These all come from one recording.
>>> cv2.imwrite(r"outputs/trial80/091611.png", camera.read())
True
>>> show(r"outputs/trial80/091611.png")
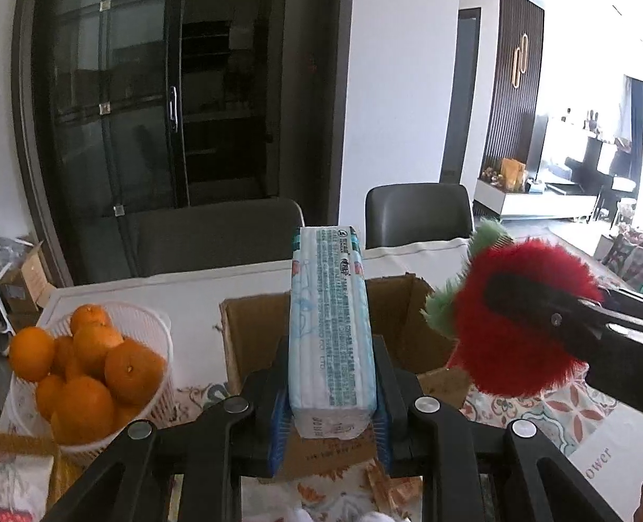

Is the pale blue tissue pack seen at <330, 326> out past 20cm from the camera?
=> No.
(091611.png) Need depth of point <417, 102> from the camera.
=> 142cm.
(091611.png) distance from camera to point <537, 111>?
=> 242cm.
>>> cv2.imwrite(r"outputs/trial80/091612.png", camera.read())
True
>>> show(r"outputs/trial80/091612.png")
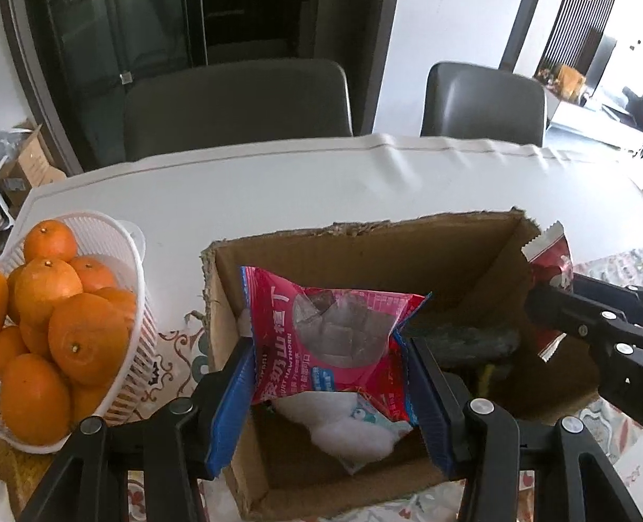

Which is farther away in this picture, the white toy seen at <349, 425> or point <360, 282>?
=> Point <360, 282>.
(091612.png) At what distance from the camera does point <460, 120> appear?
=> 57cm.
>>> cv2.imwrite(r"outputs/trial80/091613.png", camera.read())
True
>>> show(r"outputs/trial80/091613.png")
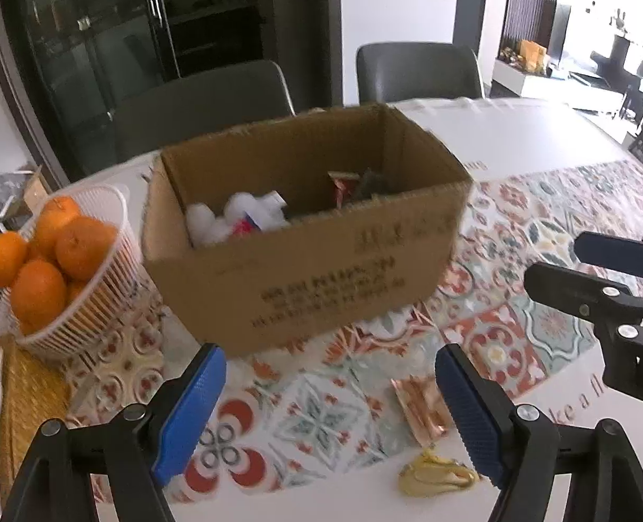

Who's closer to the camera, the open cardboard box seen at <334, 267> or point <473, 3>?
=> The open cardboard box seen at <334, 267>.
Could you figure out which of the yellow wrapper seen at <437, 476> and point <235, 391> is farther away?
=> Point <235, 391>.
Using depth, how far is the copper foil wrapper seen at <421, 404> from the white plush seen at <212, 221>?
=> 26cm.
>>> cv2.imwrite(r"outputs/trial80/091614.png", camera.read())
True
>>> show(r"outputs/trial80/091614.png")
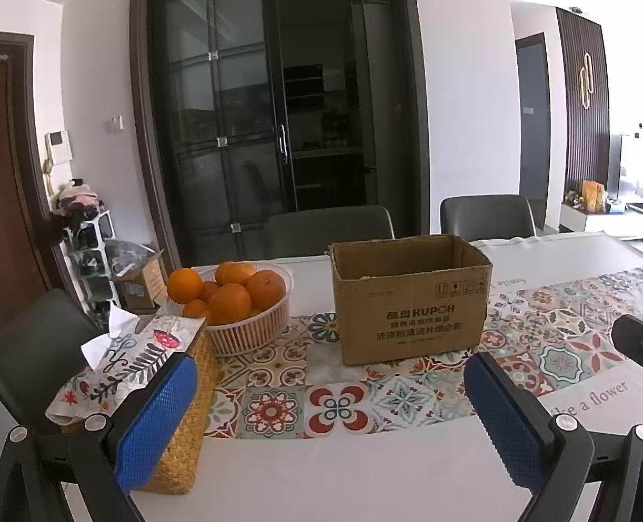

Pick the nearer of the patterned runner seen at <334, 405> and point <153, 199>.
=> The patterned runner seen at <334, 405>.
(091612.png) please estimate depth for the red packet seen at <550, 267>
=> 13cm.
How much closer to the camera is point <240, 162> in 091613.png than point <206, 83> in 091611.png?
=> 242cm.
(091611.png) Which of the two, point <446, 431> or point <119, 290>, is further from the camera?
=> Point <119, 290>.
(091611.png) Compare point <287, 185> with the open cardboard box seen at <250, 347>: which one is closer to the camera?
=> The open cardboard box seen at <250, 347>.
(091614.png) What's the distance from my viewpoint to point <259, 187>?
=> 175cm.
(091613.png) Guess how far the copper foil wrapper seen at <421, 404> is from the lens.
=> 24cm.
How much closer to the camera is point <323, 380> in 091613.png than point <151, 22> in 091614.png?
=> 102cm.
